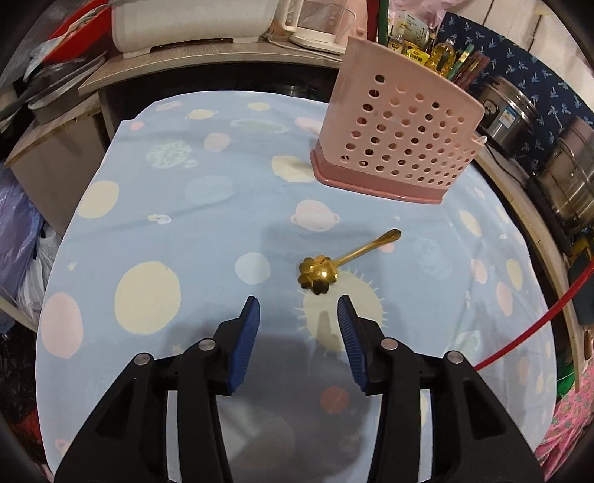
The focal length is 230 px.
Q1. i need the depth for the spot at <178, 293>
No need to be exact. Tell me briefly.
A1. The spot at <178, 293> sits 0.13 meters from the camera.

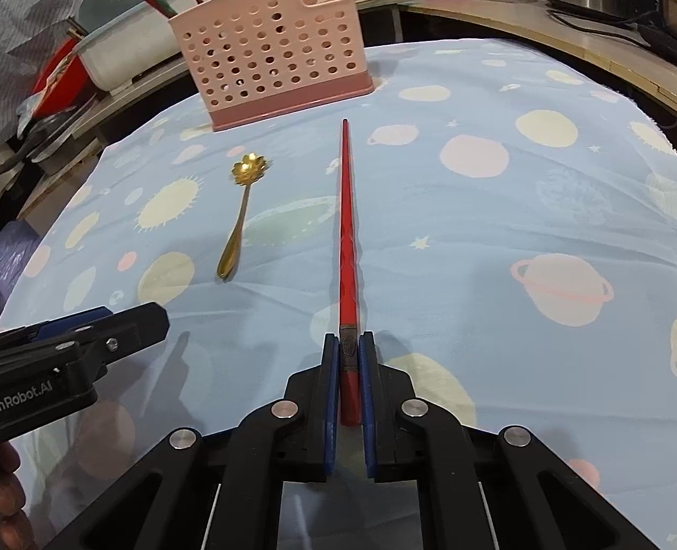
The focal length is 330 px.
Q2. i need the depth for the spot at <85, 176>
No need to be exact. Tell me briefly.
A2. The spot at <85, 176> sits 0.61 meters from the camera.

